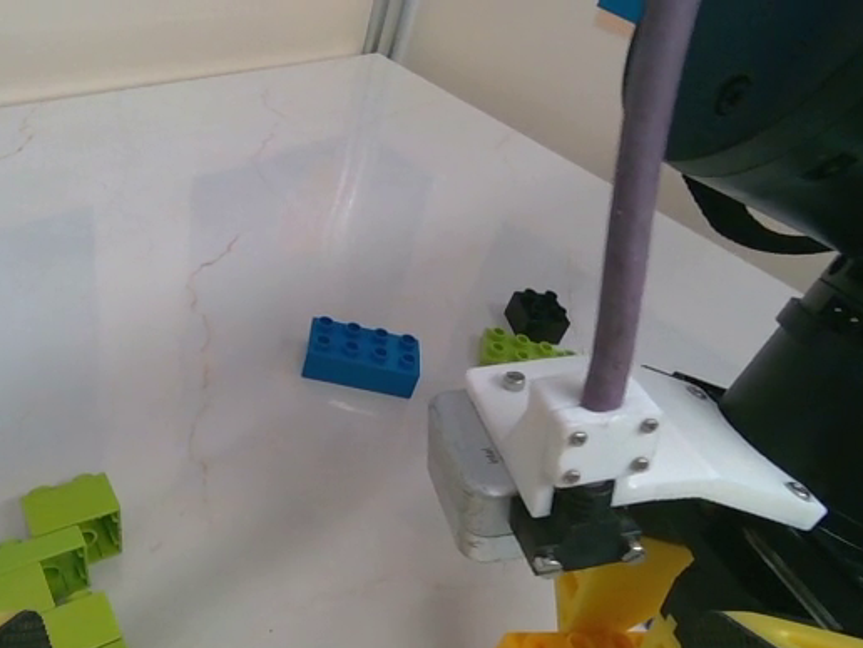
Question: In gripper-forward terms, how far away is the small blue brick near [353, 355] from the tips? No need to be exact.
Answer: 26cm

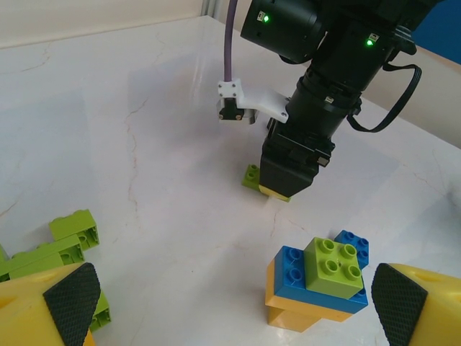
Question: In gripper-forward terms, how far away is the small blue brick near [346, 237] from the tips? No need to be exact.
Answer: 18cm

